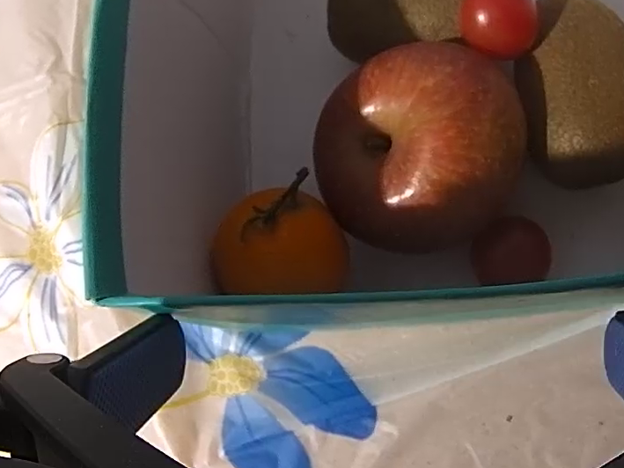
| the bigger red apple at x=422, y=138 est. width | 6.5 cm. |
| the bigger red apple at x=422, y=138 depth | 18.7 cm. |
